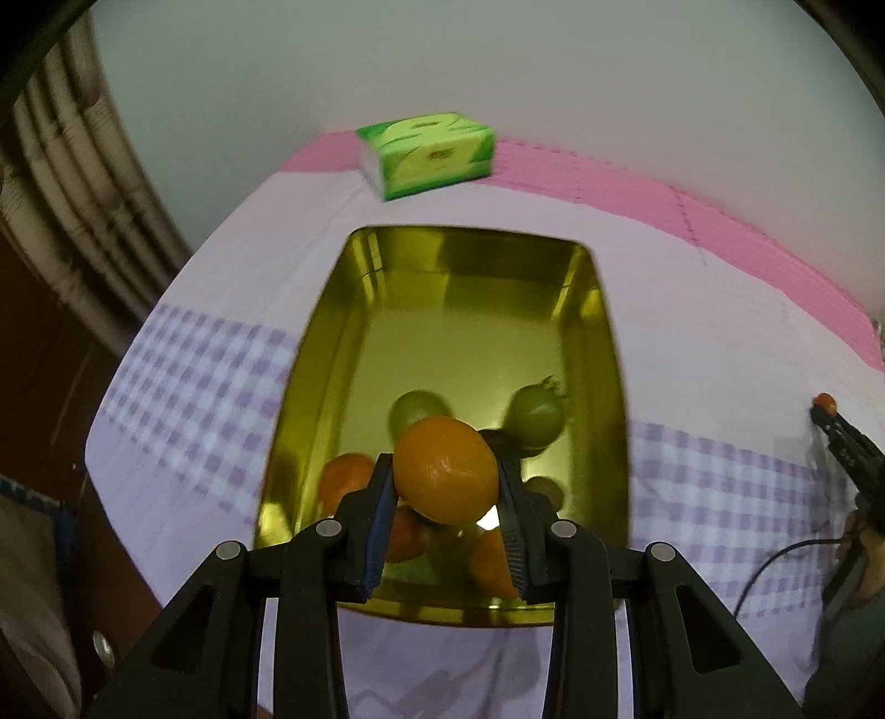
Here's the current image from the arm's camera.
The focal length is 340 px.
Looking at the image, the green tissue pack is positioned relative to the orange tomato @ (x=443, y=465) in this vertical direction: up.
Pushing the orange tomato @ (x=443, y=465) to the green tissue pack moves it, in depth from the camera, farther
